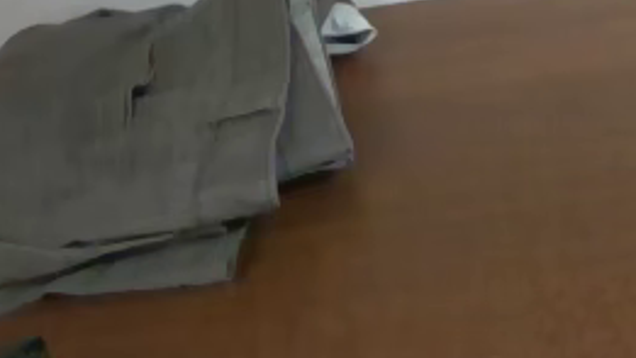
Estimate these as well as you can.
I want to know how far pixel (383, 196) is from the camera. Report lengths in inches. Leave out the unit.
16.4
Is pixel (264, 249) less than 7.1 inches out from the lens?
No
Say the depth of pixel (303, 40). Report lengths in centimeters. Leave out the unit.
47.7
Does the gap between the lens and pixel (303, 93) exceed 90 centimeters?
No
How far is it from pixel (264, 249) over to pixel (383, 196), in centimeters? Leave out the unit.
6.6
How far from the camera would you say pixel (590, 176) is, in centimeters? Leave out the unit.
38.6
